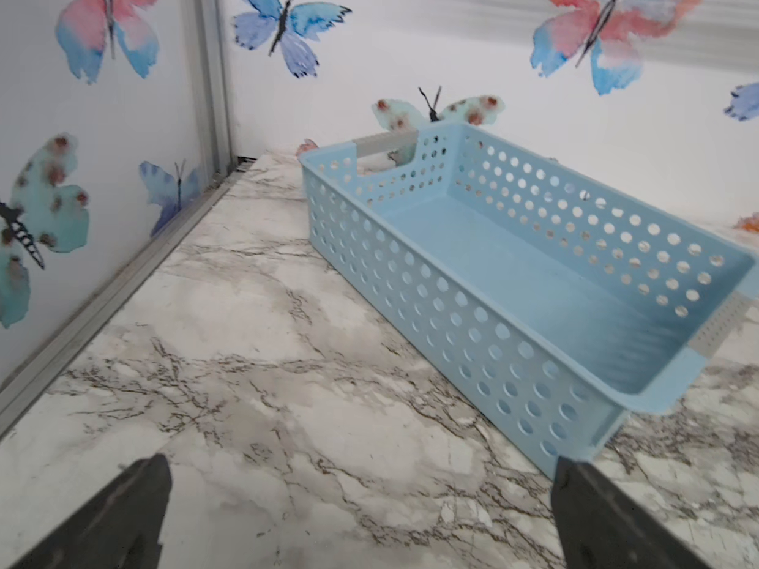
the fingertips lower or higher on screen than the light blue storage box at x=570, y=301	lower
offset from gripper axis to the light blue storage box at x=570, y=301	right: 19 centimeters, down: 12 centimeters
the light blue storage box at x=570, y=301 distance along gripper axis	24 centimeters
